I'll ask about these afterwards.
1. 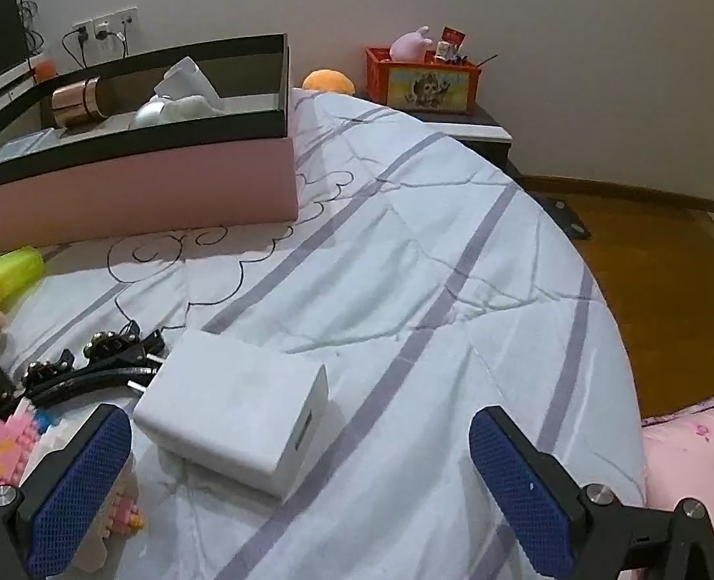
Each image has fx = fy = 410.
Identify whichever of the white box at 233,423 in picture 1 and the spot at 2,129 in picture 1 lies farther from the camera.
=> the spot at 2,129 in picture 1
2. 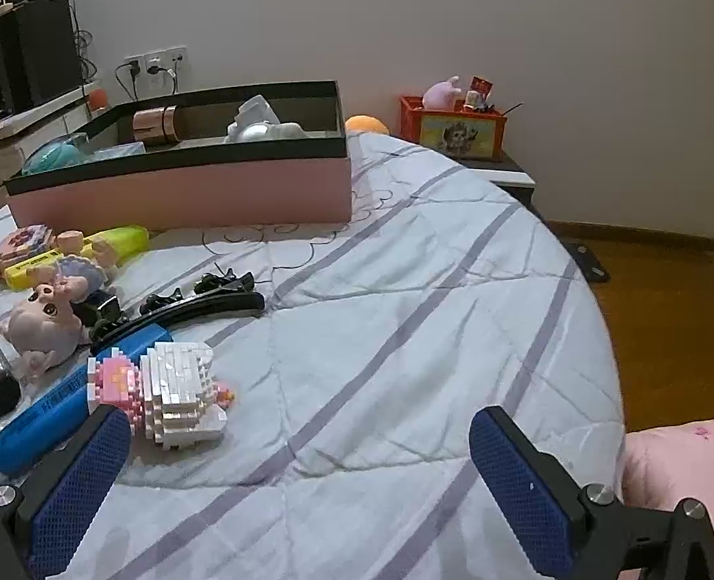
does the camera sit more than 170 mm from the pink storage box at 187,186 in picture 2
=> yes
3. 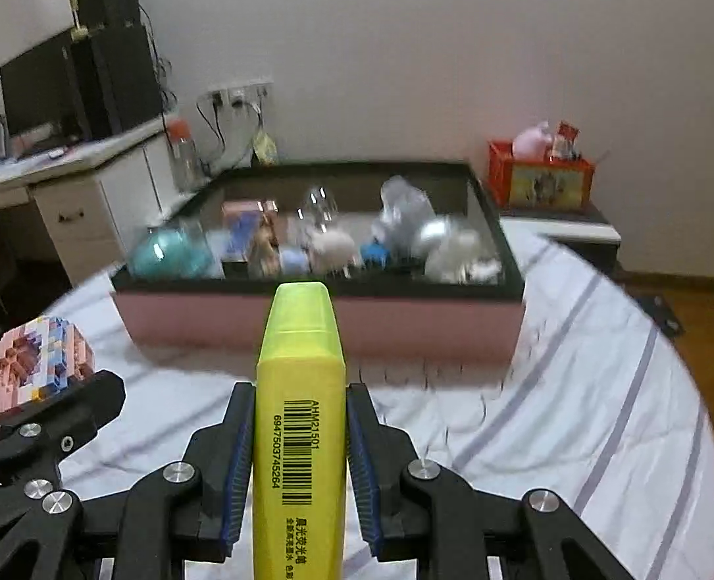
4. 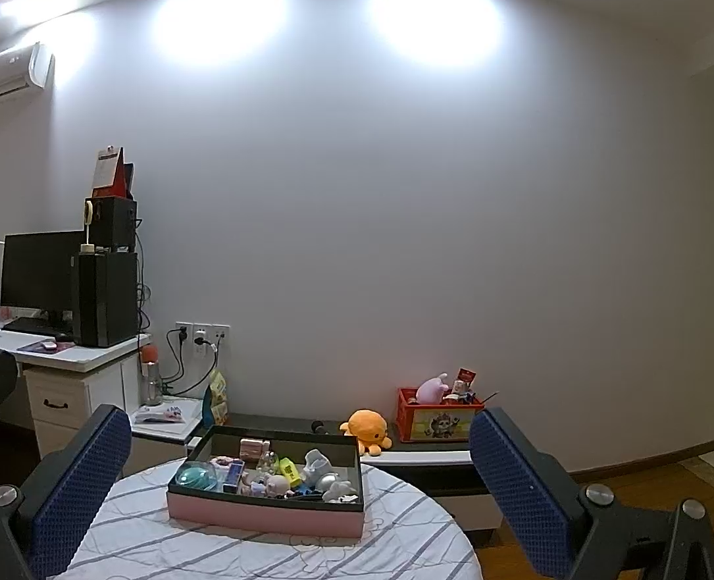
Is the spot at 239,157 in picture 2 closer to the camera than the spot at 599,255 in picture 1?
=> yes
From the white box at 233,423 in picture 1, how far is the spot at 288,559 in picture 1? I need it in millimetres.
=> 42 mm
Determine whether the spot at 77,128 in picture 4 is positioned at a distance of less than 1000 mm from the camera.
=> no
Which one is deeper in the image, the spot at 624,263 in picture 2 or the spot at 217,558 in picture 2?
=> the spot at 624,263 in picture 2
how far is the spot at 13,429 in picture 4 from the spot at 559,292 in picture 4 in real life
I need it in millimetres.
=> 3035 mm
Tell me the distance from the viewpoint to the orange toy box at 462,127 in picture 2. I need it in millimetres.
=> 1164 mm
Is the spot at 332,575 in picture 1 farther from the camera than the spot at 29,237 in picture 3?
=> no
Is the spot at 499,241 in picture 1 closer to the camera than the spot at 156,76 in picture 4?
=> yes
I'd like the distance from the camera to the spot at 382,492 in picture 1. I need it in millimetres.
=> 106 mm
